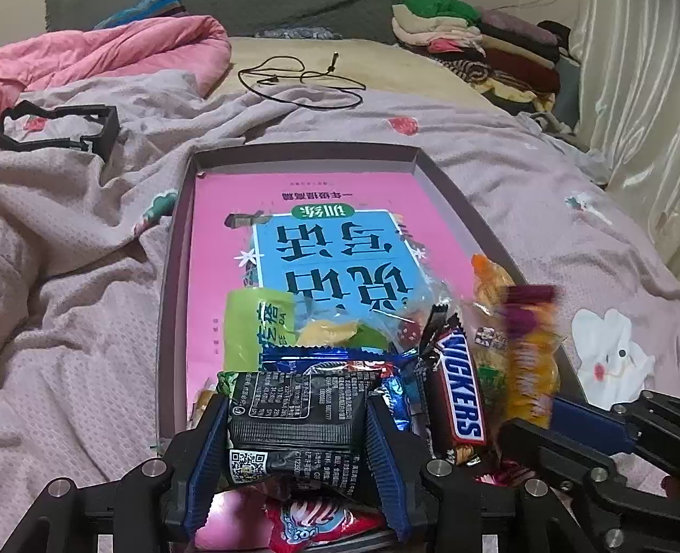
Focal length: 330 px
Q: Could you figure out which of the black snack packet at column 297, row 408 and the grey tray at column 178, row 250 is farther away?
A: The grey tray
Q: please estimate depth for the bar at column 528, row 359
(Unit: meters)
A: 0.118 m
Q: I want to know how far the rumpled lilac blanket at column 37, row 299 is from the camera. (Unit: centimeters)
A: 18.0 cm
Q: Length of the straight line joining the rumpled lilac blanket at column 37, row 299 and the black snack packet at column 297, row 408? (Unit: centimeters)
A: 23.3 cm
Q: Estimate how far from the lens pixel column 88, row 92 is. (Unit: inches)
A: 12.4 in
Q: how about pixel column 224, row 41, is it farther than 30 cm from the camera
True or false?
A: True
